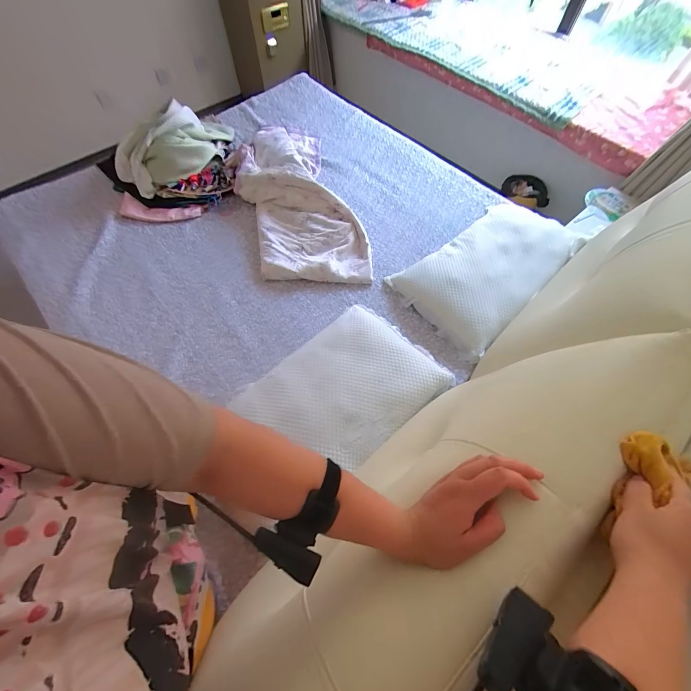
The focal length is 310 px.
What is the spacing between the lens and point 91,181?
1478mm

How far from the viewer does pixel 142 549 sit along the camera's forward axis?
23.0 centimetres

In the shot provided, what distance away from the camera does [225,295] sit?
3.816ft

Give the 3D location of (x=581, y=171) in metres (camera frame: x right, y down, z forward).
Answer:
(1.189, -0.879, 1.567)

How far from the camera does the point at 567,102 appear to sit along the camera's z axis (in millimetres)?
1532

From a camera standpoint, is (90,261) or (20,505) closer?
(20,505)

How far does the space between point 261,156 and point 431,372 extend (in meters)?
1.298

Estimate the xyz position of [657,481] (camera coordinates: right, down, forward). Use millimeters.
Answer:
(331, 144, 329)

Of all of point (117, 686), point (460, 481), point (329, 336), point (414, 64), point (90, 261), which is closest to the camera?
point (117, 686)

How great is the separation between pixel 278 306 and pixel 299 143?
2.898 feet

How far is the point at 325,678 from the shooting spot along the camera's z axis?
0.285 m

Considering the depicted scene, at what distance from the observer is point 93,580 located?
0.196 meters

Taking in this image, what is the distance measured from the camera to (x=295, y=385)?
92.1cm

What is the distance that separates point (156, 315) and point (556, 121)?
80.19 inches

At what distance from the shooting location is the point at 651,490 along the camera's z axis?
0.329 meters

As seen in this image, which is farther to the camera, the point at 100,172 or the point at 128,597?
the point at 100,172

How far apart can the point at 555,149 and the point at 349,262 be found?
1.340 metres

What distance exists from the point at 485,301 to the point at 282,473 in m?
0.973

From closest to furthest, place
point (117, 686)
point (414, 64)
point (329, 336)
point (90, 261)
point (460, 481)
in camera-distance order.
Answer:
point (117, 686) → point (460, 481) → point (329, 336) → point (90, 261) → point (414, 64)

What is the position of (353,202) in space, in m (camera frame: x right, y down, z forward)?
(0.033, -0.629, 1.365)

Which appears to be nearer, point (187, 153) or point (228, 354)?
point (228, 354)

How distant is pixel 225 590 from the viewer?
760 mm

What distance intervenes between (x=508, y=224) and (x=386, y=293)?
52.7 cm
